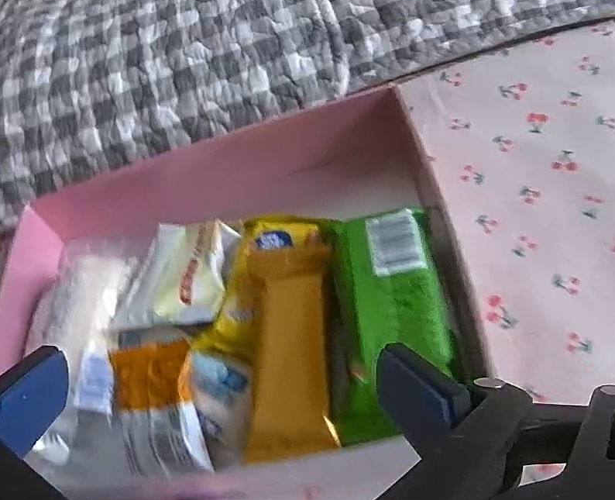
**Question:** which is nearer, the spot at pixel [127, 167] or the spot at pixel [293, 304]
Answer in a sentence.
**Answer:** Of the spot at pixel [127, 167] and the spot at pixel [293, 304], the shallower in depth is the spot at pixel [293, 304].

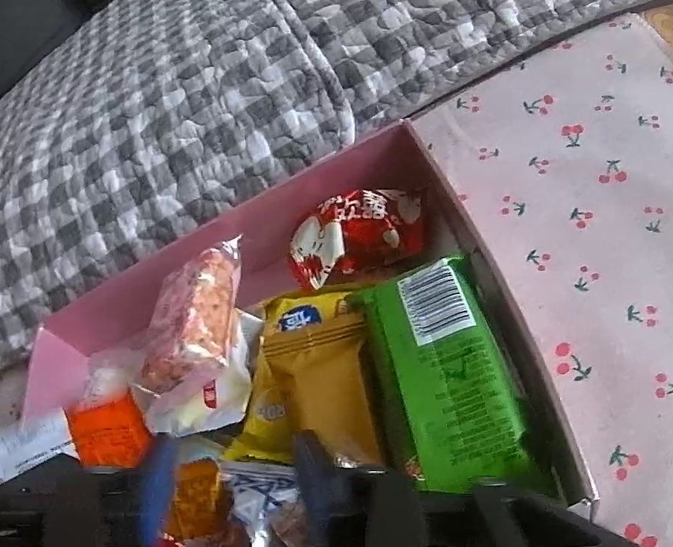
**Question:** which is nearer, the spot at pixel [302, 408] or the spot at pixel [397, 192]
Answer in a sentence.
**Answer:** Of the spot at pixel [302, 408] and the spot at pixel [397, 192], the shallower in depth is the spot at pixel [302, 408].

